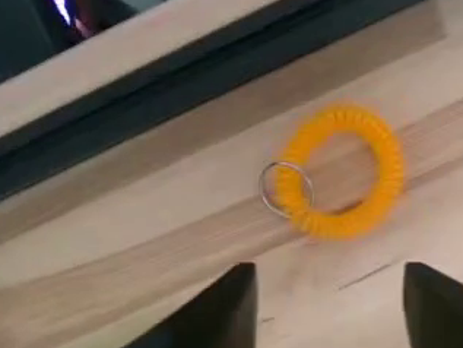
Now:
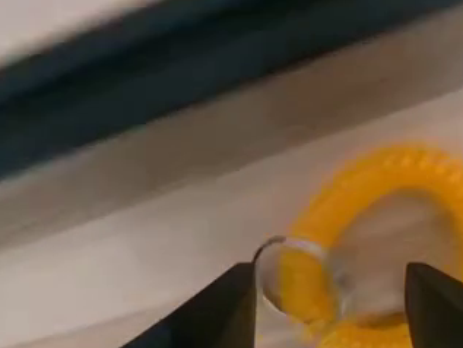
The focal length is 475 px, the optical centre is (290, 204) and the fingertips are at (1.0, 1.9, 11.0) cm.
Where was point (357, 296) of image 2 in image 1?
[323, 197]
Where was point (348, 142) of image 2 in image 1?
[310, 109]
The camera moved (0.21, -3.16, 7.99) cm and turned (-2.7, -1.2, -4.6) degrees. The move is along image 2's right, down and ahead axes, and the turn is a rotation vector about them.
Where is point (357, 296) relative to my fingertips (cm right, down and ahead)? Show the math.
Match in image 1: (323, 197)
Lens distortion: small
Without the rotation = (323, 197) rotated by (2.7, 1.2, 4.6) degrees = (334, 178)
Shift in y = 178 - 296 = -118 px
Pixels from centre = 178 - 204 = -26 px
Depth = (focal length * move down - pixels from centre * move ahead) / shift = (475 * (-3.16) - (-26) * 7.99) / (-118) = (-1501 - (-207.74)) / (-118) = -1293.26 / (-118) = 11.0 cm
Right of the camera = (x - centre x) * depth / focal length = (357 - 290) * 11.0 / 475 = 1.6 cm
Down from the camera = (y - centre y) * depth / focal length = (296 - 204) * 11.0 / 475 = 2.1 cm
Offset = (right, down, depth) - fingertips = (1.6, 2.1, 11.0) - (1.0, 1.9, 11.0) = (0.6, 0.2, 0.0) cm
Between the fingers? yes
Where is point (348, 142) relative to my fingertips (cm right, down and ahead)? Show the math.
Match in image 1: (310, 109)
Lens distortion: small
Without the rotation = (310, 109) rotated by (2.7, 1.2, 4.6) degrees = (329, 88)
Shift in y = 88 - 142 = -54 px
Pixels from centre = 88 - 204 = -116 px
Depth = (focal length * move down - pixels from centre * move ahead) / shift = (475 * (-3.16) - (-116) * 7.99) / (-54) = (-1501 - (-926.84)) / (-54) = -574.16 / (-54) = 10.6 cm
Right of the camera = (x - centre x) * depth / focal length = (348 - 290) * 10.6 / 475 = 1.3 cm
Down from the camera = (y - centre y) * depth / focal length = (142 - 204) * 10.6 / 475 = -1.4 cm
Offset = (right, down, depth) - fingertips = (1.3, -1.4, 10.6) - (1.0, 1.9, 11.0) = (0.3, -3.3, -0.4) cm
Between the fingers? no
